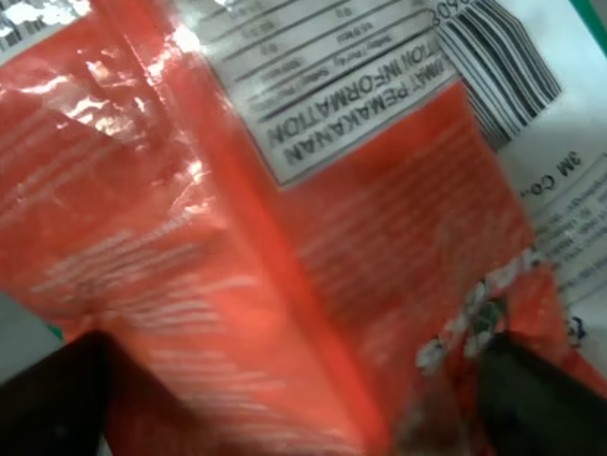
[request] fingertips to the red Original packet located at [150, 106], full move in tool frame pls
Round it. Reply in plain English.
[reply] 2 cm to the left, 5 cm up and 1 cm back in the hand's frame.
